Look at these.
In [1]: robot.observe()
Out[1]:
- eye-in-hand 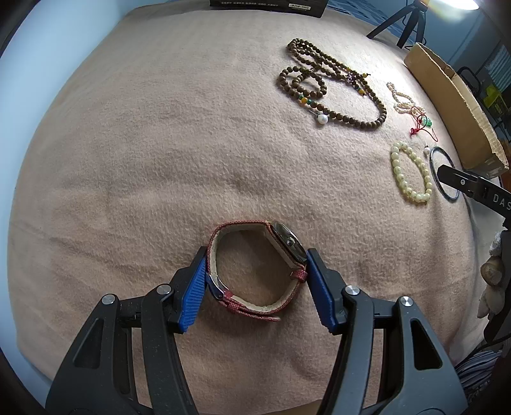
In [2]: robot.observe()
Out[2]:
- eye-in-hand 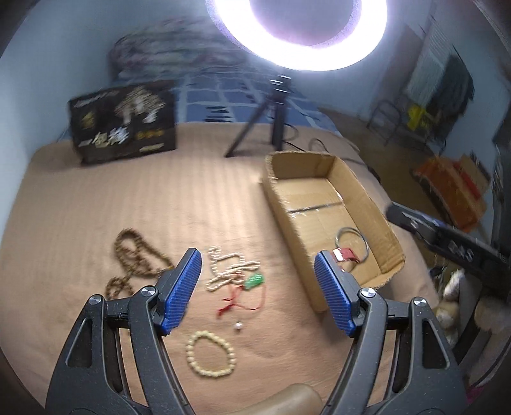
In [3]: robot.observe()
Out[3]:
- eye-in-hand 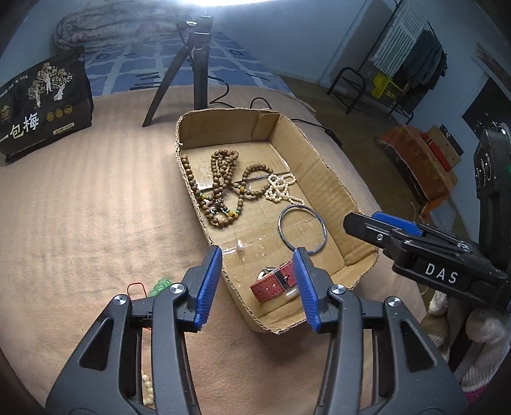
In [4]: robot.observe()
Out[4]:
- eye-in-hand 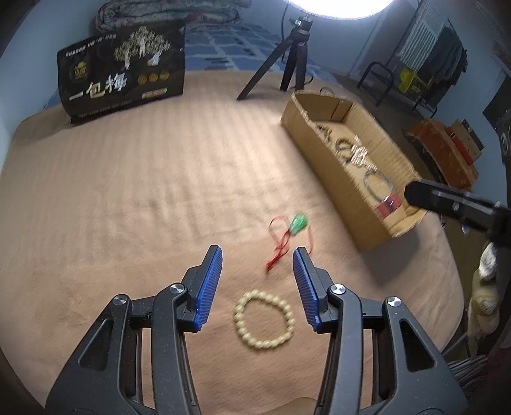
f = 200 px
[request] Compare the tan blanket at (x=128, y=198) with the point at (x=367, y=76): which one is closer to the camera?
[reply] Of the point at (x=367, y=76) and the tan blanket at (x=128, y=198), the one nearer the lens is the tan blanket at (x=128, y=198).
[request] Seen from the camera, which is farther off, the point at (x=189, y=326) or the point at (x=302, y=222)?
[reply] Of the point at (x=189, y=326) and the point at (x=302, y=222), the one with the larger depth is the point at (x=302, y=222).
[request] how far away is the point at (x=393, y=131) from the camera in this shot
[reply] The distance between the lens and the point at (x=393, y=131) is 47.8in.
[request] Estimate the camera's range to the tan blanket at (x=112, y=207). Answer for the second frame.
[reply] In camera coordinates, the tan blanket at (x=112, y=207) has a depth of 10.3in.
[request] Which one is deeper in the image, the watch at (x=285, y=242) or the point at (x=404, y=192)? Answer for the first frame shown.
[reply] Depth comparison of the point at (x=404, y=192) and the watch at (x=285, y=242): the farther is the point at (x=404, y=192).
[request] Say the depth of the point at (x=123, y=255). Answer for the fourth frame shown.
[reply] The point at (x=123, y=255) appears at a camera distance of 6.3in.
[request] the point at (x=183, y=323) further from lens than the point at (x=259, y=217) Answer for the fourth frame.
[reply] no
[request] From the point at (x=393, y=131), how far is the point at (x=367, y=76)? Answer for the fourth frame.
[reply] A string stretched from the point at (x=393, y=131) to the point at (x=367, y=76) would measure 37.3in.
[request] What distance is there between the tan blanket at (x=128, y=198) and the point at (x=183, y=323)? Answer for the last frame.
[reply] The distance of the tan blanket at (x=128, y=198) from the point at (x=183, y=323) is about 7.2in.
